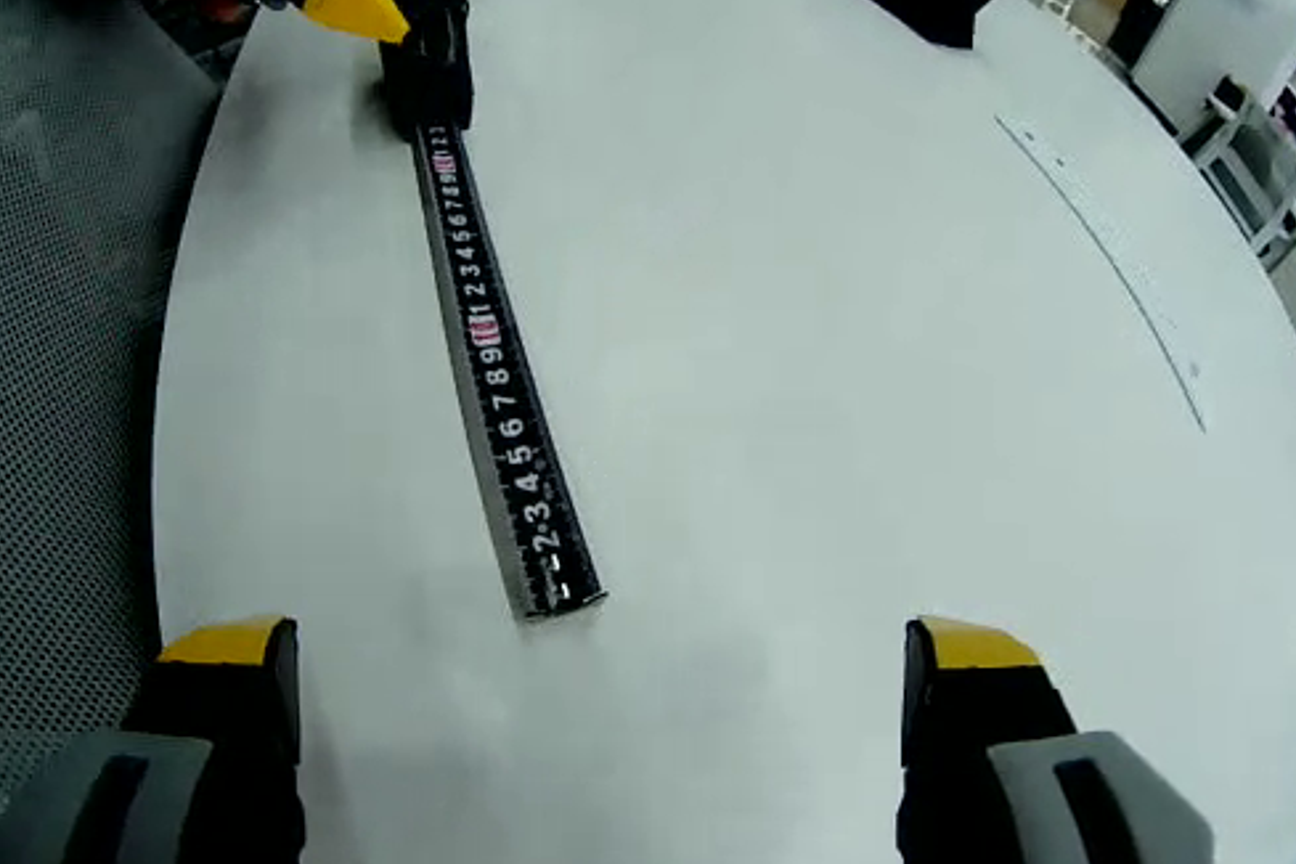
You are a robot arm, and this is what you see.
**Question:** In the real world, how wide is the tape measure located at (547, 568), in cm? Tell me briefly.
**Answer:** Best guess: 2.7 cm.

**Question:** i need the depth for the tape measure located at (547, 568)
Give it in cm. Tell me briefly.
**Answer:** 16.3 cm, roughly.

